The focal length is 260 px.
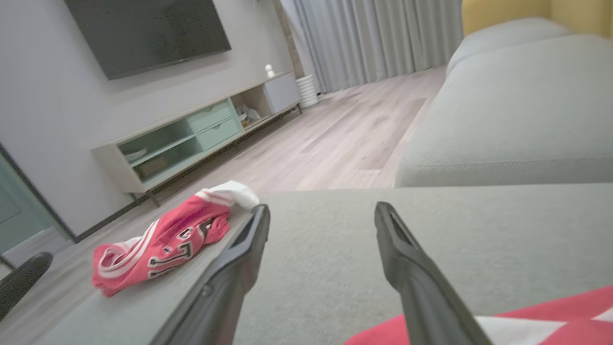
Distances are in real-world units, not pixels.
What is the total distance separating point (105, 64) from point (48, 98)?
0.412m

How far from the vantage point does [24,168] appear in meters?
1.608

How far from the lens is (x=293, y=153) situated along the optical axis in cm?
197.1

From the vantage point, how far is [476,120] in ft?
1.779

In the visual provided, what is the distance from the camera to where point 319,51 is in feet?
12.474

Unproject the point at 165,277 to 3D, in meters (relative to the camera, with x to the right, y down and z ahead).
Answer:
(-0.205, 0.152, 0.380)

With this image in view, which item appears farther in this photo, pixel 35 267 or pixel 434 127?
pixel 35 267

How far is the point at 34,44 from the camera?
1665mm

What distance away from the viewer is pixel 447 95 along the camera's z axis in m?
0.786

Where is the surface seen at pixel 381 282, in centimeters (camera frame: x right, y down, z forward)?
(6.9, 10.2, 23.5)

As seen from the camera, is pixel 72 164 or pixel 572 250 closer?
pixel 572 250

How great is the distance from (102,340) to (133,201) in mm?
2060

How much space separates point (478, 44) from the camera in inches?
59.73

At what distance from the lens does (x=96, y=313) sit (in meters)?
0.371

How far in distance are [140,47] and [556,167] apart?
8.271ft

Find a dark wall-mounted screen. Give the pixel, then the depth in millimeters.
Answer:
(141, 19), 2082 millimeters

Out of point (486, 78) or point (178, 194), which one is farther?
point (178, 194)

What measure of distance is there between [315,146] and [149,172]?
1.288 meters
